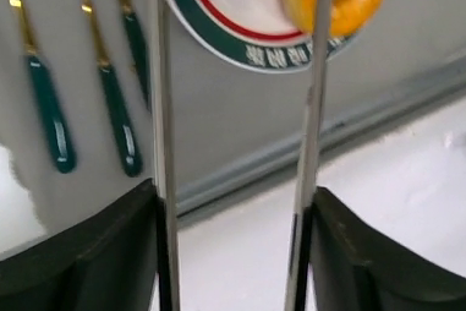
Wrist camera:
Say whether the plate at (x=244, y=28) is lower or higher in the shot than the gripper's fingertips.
The plate at (x=244, y=28) is higher in the shot.
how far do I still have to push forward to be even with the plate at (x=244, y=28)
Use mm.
202 mm from the fingertips.
